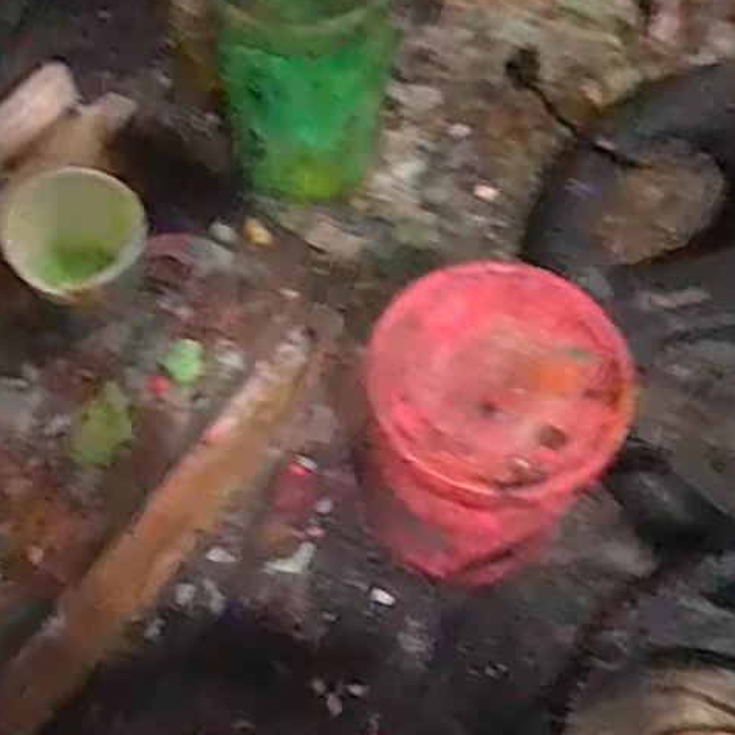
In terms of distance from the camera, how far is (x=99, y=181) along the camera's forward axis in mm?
638

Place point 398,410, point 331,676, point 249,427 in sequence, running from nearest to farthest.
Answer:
point 398,410, point 331,676, point 249,427

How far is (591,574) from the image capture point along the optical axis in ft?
2.049

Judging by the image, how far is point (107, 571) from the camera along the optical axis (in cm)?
62.4

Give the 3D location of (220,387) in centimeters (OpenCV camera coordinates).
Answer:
(-10.5, 1.4, 68.3)

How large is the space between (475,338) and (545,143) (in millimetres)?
378

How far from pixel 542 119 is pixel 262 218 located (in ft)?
0.849

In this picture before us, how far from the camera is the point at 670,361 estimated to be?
2.306 feet

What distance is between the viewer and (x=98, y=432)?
2.133 ft

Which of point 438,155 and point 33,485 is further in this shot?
point 438,155

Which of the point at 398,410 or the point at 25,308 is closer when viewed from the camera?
the point at 398,410

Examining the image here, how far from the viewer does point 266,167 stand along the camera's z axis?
73.5 centimetres

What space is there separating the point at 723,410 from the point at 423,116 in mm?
348

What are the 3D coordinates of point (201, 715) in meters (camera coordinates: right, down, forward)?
(-0.105, 0.220, 0.604)

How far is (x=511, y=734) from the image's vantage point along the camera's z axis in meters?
0.596

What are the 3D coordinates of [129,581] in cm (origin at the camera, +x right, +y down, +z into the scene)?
(-15.6, 14.0, 62.4)

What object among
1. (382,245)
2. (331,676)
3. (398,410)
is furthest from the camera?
(382,245)

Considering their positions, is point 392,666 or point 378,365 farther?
point 392,666

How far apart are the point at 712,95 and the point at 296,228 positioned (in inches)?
14.08

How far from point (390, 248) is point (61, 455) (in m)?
0.298

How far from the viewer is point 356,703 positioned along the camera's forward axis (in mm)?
606

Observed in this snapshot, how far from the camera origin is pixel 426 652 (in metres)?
0.616
